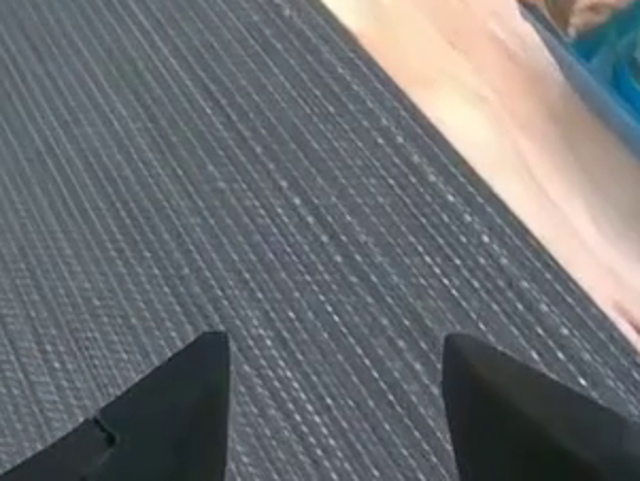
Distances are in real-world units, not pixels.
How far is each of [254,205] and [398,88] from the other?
7.8 centimetres

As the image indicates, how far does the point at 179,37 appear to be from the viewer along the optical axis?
0.334 m

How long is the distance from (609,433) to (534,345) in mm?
177

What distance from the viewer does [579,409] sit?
8.1 centimetres

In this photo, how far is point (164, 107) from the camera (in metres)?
0.330

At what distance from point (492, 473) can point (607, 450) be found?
0.022 m

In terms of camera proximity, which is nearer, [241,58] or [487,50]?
[487,50]

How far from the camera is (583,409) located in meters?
0.081

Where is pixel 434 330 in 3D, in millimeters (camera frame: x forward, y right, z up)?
(259, 42, -33)

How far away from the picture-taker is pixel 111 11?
356 millimetres

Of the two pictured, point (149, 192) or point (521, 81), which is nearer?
point (521, 81)

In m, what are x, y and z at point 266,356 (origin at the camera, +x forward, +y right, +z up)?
(0.285, -0.022, -0.048)

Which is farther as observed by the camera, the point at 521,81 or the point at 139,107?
the point at 139,107

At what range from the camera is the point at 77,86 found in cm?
35.6

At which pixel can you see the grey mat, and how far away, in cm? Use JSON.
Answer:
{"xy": [122, 216], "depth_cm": 32.9}

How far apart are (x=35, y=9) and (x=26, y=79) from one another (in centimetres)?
4.2

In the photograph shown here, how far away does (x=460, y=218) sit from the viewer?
26.3cm

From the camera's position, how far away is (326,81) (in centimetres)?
29.7
